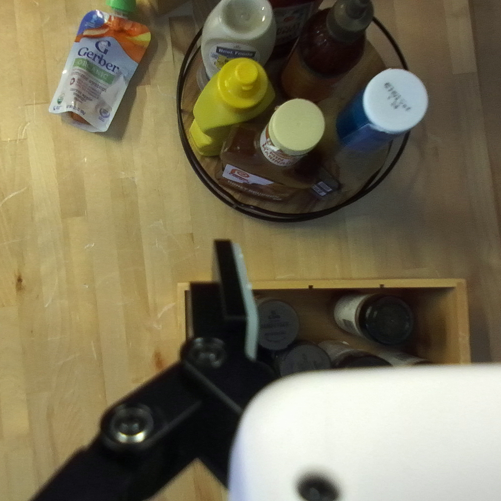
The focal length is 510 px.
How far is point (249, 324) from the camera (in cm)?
12.4
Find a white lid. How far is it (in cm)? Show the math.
Location: (396, 91)
Edges: (372, 123), (418, 78)
Apparent size = sqrt((418 - 372)^2 + (123 - 78)^2) = 64 px
Actual size ≈ 4.2 cm
Depth = focal length * actual size / apparent size = 510 * 4.2 / 64 = 33.5 cm
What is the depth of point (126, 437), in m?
0.100
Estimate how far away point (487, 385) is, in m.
0.087
